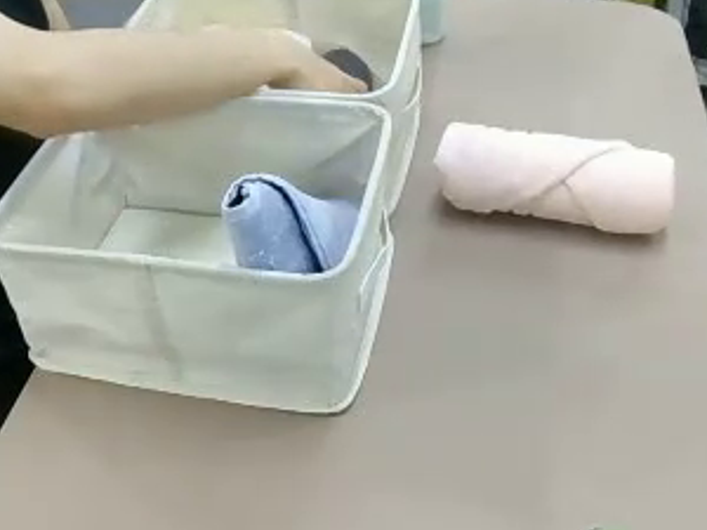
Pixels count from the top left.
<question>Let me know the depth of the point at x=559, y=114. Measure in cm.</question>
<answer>93.4 cm</answer>
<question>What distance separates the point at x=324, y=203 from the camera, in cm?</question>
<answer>68.7 cm</answer>
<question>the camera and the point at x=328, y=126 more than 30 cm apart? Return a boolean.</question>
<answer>true</answer>
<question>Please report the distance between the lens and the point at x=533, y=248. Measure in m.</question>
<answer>0.775 m</answer>
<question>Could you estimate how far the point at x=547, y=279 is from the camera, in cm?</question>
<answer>74.6 cm</answer>
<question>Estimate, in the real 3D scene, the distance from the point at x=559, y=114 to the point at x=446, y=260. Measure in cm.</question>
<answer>28.0 cm</answer>
